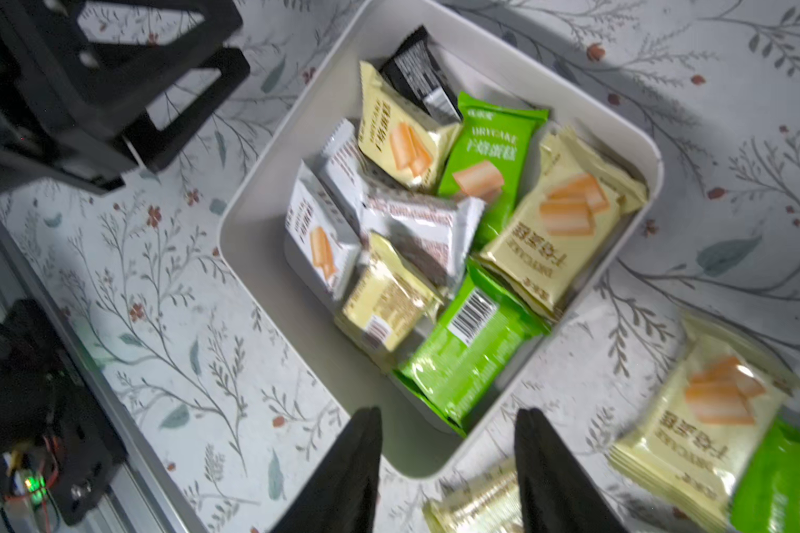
* **tool tip to the lone black packet at (418, 71):** 201 mm.
* **jaw alignment to the storage box at (312, 101):** 87 mm left, 54 mm up.
* **the pale yellow packet at (710, 408) lateral offset from jaws:** 123 mm right.
* **the cookies at (426, 232) horizontal side vs hand:** Left.
* **end effector lateral offset to the green packet at (465, 347):** 6 mm right.
